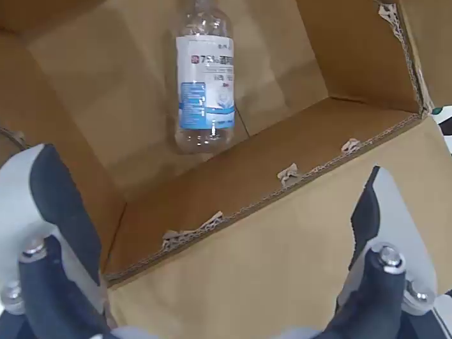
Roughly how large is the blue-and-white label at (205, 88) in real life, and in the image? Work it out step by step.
Physical span ≈ 9.0 cm
Opposite edges: (204, 35), (207, 129)
Apparent span = √((207 - 204)² + (129 - 35)²) = 94 px
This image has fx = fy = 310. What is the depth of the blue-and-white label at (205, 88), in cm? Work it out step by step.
Distance from the camera = focal length · physical span / apparent span = 310 · 9.0 / 94 = 29.7 cm
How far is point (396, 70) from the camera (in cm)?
24.5
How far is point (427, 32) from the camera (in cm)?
21.3
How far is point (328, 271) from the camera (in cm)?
22.3
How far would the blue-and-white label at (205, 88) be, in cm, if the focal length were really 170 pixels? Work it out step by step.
Distance from the camera = focal length · physical span / apparent span = 170 · 9.0 / 94 = 16.3 cm
